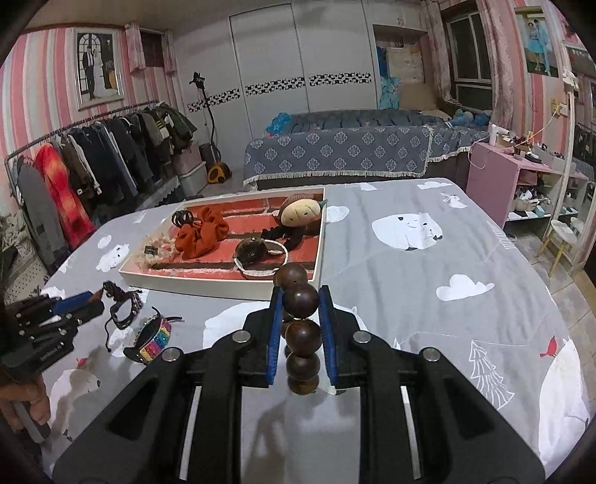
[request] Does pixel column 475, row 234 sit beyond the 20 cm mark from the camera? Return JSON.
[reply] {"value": true}
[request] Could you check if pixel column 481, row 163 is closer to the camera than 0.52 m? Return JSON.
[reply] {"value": false}
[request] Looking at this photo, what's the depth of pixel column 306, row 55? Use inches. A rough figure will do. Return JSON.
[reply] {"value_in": 98}
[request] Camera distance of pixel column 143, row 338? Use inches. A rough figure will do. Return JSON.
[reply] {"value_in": 8}
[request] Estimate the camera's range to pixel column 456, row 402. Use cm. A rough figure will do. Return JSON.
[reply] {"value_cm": 4}
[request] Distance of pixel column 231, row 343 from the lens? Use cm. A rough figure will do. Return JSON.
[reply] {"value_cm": 7}
